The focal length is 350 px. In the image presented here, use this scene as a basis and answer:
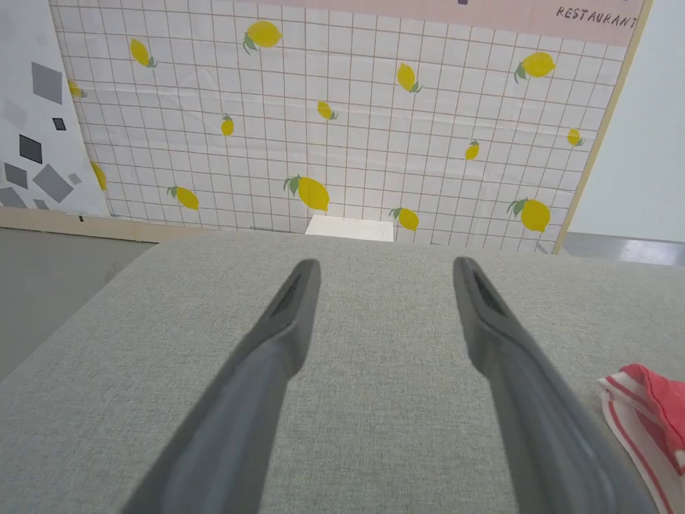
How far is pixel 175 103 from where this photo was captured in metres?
0.833

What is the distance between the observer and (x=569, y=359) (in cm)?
25.7

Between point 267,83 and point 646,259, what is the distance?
1330 millimetres

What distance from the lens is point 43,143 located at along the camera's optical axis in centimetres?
92.0

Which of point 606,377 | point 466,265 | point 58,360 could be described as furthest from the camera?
point 58,360

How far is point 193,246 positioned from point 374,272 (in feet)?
0.718

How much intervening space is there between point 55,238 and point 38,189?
0.158 meters

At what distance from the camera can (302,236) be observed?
43.8 centimetres

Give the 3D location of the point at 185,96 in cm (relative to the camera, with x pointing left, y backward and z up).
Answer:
(36.4, -82.1, 37.5)

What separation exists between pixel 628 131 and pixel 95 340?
1258 mm

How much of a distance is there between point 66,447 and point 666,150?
1383mm

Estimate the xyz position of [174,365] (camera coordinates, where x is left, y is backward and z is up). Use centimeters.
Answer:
(12.0, -26.1, -7.7)

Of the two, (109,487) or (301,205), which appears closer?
(109,487)

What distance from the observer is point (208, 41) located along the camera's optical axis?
75.0 centimetres

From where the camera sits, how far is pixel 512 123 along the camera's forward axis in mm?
769

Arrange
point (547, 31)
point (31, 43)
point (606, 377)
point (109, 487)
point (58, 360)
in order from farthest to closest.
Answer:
point (31, 43) > point (547, 31) > point (58, 360) > point (606, 377) > point (109, 487)

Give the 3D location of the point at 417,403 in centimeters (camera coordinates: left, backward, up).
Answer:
(-4.9, -22.7, -9.6)

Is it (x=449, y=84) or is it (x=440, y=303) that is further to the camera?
(x=449, y=84)

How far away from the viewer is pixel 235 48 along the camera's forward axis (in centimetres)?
75.2

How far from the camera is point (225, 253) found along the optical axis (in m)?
0.399

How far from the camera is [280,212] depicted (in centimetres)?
96.4

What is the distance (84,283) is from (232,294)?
2.693 ft

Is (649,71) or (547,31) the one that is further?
(649,71)
